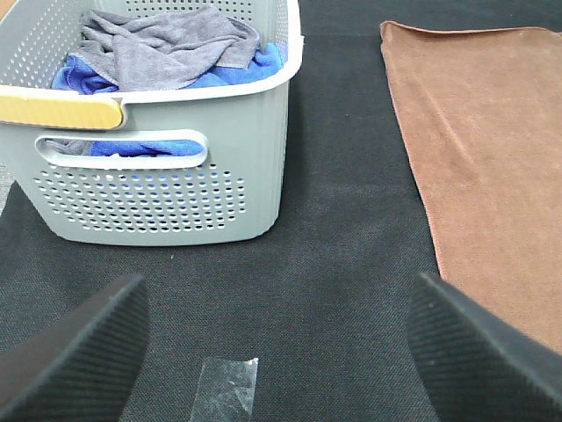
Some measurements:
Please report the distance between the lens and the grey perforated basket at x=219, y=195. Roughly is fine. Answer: 0.37 m
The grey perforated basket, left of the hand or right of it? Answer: left
